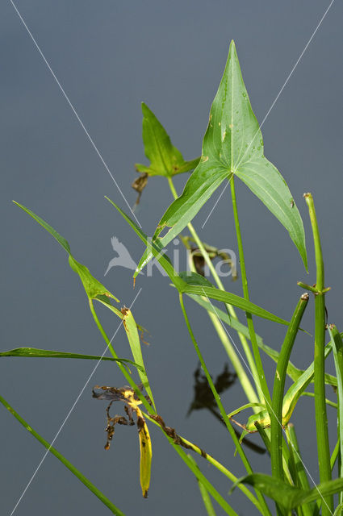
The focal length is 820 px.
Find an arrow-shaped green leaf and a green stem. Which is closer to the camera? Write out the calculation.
Arrow-shaped green leaf: at (232, 159), depth ≈ 68.8 cm
Green stem: at (321, 360), depth ≈ 56.6 cm
Comparison: 56.6 < 68.8
Closer to the camera: green stem
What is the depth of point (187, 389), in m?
0.908
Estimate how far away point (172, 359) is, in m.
0.933
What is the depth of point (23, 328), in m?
0.961
